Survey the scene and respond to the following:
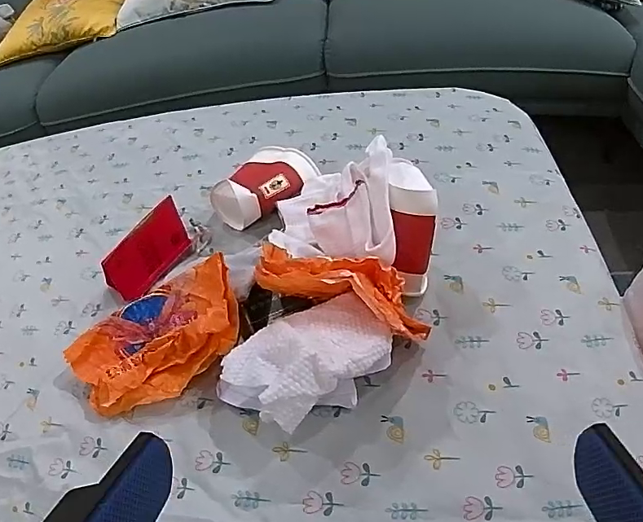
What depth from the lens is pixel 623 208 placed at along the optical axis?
1053 millimetres

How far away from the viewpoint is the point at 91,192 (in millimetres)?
552

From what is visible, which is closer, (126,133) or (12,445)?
(12,445)

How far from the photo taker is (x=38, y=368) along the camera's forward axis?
0.377 m

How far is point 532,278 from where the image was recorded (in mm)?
384

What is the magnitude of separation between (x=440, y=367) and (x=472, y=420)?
0.047 meters

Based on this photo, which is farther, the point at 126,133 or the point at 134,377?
the point at 126,133

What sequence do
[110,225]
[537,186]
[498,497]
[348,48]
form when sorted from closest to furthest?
[498,497] < [537,186] < [110,225] < [348,48]

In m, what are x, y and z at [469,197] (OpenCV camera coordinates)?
(0.140, -0.062, 0.462)

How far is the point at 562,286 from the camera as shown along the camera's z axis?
0.373 m

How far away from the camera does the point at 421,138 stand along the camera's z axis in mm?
543

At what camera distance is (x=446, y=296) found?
383 millimetres

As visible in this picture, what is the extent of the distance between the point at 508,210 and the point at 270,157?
23.3 cm

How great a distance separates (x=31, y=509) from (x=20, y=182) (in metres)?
0.471

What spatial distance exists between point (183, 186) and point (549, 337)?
15.61 inches

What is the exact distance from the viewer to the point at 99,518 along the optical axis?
0.079 meters

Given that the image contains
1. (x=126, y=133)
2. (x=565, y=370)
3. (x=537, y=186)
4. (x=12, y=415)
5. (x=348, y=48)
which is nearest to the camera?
(x=565, y=370)

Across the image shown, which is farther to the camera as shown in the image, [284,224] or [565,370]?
[284,224]

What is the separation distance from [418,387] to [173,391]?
0.172 m

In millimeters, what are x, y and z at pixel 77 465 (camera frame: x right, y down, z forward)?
(-181, 144, 312)

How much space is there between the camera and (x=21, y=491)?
0.976 feet

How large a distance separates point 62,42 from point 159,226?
1022 millimetres

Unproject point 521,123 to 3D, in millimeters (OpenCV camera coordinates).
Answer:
(235, -167, 551)
